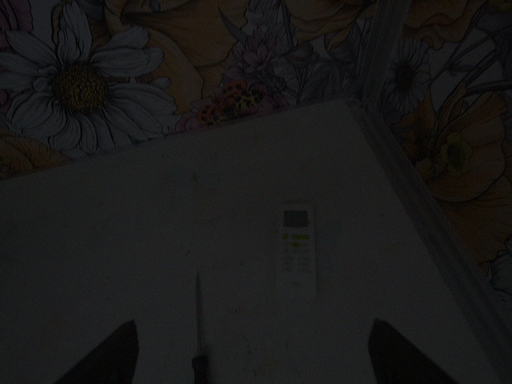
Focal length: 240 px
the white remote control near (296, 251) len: 140 millimetres
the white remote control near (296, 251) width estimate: 57 millimetres
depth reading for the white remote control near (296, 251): 350 millimetres
